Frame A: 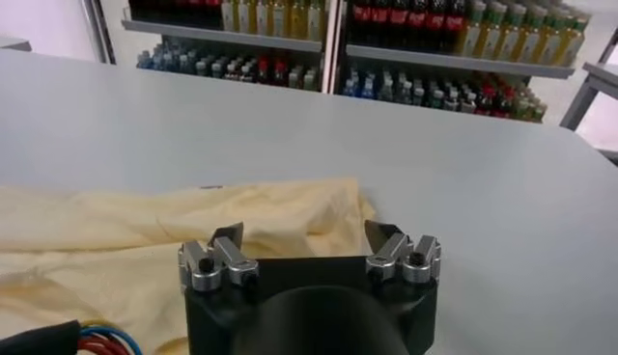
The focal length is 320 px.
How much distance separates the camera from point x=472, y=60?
1.26 m.
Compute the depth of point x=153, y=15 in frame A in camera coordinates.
It's roughly 1.37 m from the lens.
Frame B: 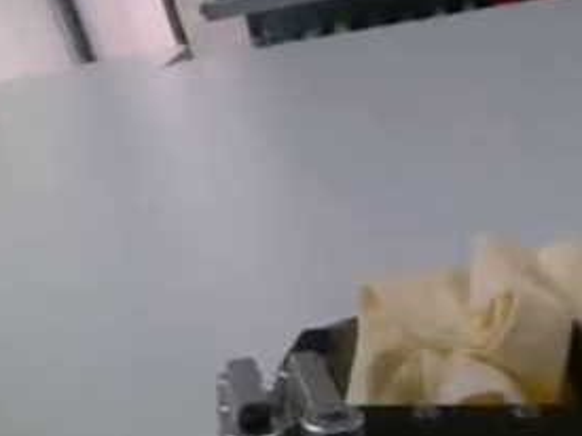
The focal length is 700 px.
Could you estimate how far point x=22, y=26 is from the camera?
The depth is 2.31 m.
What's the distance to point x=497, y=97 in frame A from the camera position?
1.38 m.
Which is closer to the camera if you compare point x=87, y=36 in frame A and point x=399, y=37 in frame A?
Going with point x=399, y=37 in frame A.
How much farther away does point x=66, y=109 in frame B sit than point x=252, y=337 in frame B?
Something like 0.38 m.
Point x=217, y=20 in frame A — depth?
I'd estimate 1.37 m.
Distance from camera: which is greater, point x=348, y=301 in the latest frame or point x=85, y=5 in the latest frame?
Point x=85, y=5 in the latest frame sits farther back.
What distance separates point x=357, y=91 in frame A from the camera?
It's 1.43 m away.
